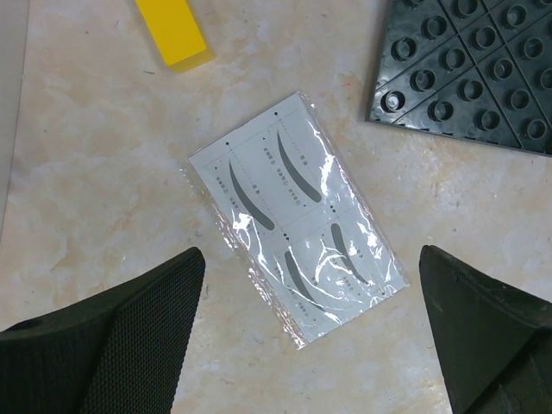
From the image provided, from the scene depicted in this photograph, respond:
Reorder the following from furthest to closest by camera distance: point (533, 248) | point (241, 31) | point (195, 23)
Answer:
point (533, 248), point (241, 31), point (195, 23)

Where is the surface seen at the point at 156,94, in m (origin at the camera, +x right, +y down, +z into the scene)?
(-0.073, -0.070, 0.238)

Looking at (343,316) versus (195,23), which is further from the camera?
(343,316)

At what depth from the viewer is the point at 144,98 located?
23.8 cm

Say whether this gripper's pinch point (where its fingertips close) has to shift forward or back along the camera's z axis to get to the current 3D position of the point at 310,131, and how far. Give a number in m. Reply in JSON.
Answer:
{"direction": "forward", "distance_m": 0.090}

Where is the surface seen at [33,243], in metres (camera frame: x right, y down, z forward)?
(-0.157, 0.024, 0.256)

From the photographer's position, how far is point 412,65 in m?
0.222

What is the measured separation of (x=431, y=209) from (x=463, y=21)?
120 mm

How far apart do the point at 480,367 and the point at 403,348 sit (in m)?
0.190

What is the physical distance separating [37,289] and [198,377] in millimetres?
123

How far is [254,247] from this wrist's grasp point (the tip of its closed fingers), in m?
0.109

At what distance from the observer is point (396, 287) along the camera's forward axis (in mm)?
256

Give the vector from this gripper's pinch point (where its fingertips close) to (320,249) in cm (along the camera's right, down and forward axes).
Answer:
(1.6, 1.0, 10.3)

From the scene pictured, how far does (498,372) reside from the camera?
8.2 centimetres

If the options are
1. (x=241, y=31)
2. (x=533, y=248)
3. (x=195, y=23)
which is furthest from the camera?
(x=533, y=248)

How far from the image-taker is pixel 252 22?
229mm

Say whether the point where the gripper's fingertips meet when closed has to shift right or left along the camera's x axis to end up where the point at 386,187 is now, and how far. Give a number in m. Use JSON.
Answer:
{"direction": "right", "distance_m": 0.060}

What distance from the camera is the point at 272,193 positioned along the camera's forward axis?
0.808 feet

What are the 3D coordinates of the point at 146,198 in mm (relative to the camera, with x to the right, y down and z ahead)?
(-83, -5, 249)

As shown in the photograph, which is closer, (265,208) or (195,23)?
(195,23)

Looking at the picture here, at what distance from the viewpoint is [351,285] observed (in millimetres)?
256

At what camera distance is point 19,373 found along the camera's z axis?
0.196 ft

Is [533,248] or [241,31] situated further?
[533,248]

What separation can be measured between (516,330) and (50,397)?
9.0cm

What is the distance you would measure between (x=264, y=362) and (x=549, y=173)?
24.2 cm

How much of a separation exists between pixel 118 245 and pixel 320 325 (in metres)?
0.147

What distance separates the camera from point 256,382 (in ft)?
0.891
